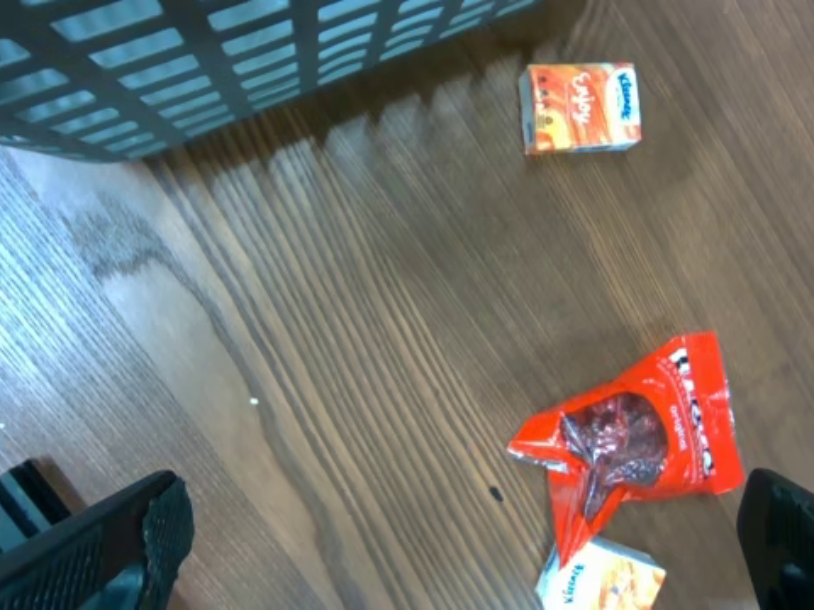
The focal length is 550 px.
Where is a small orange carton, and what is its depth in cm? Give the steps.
Position in the image: (579, 95)
Endpoints: (522, 109), (637, 105)
Size in pixels = sqrt((637 - 522)**2 + (109 - 105)**2) = 115 px
True size ~ 7.6 cm
Depth = focal length * true size / size in pixels = 550 * 7.6 / 115 = 36.3 cm
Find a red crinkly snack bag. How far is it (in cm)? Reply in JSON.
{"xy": [636, 441], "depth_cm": 34.2}
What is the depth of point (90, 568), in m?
0.072
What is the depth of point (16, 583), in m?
0.061
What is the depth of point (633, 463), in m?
0.342
